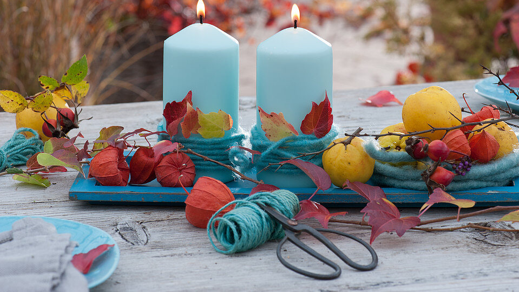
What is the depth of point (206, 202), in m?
1.198
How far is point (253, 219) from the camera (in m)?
1.169
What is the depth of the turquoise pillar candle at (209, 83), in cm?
125.3
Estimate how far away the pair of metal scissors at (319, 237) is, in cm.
114.7
